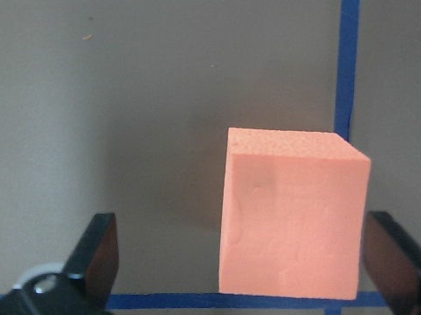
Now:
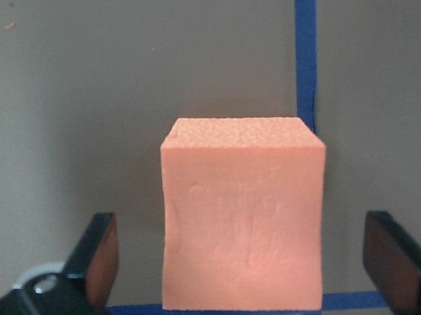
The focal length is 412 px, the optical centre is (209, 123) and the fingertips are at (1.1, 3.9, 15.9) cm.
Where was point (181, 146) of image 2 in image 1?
[249, 153]
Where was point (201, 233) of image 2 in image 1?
[259, 228]
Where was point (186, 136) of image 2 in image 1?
[246, 144]
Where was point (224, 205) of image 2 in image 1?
[280, 205]
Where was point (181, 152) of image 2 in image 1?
[249, 158]
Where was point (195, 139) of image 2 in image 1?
[257, 147]
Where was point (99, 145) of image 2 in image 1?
[152, 148]
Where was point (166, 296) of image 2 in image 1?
[223, 280]
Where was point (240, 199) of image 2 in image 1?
[295, 201]
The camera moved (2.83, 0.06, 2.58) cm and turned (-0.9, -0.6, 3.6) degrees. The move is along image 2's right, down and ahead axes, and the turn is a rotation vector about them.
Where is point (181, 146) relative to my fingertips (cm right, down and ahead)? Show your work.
In image 1: (249, 153)
Lens distortion: small
Corrected for the turn = (249, 153) rotated by (0.9, 0.6, -3.6) degrees = (255, 144)
Disparity in x = 255 - 181 = 74 px
Pixels from centre = 255 - 209 = 46 px
Depth = (focal length × move right - pixels from centre × move ahead) / disparity = (412 × 2.83 - 46 × 2.58) / 74 = (1165.96 - 118.68) / 74 = 1047.28 / 74 = 14.2 cm
Right of the camera = (x - centre x) × depth / focal length = (181 - 209) × 14.2 / 412 = -1.0 cm
Down from the camera = (y - centre y) × depth / focal length = (146 - 123) × 14.2 / 412 = 0.8 cm
Offset = (right, down, depth) - fingertips = (-1.0, 0.8, 14.2) - (1.1, 3.9, 15.9) = (-2.1, -3.1, -1.7) cm
Between the fingers? no
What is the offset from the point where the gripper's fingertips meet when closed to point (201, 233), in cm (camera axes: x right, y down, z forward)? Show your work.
In image 1: (259, 228)
Lens distortion: small
Corrected for the turn = (259, 228) rotated by (0.9, 0.6, -3.6) degrees = (269, 218)
Disparity in x = 269 - 201 = 68 px
Pixels from centre = 269 - 209 = 60 px
Depth = (focal length × move right - pixels from centre × move ahead) / disparity = (412 × 2.83 - 60 × 2.58) / 68 = (1165.96 - 154.8) / 68 = 1011.16 / 68 = 14.9 cm
Right of the camera = (x - centre x) × depth / focal length = (201 - 209) × 14.9 / 412 = -0.3 cm
Down from the camera = (y - centre y) × depth / focal length = (233 - 123) × 14.9 / 412 = 4.0 cm
Offset = (right, down, depth) - fingertips = (-0.3, 4.0, 14.9) - (1.1, 3.9, 15.9) = (-1.4, 0.1, -1.0) cm
Between the fingers? yes
